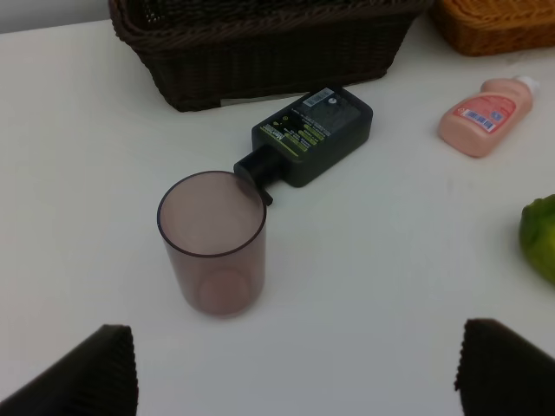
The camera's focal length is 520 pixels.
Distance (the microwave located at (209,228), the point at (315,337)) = not in the image
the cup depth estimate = 15 inches
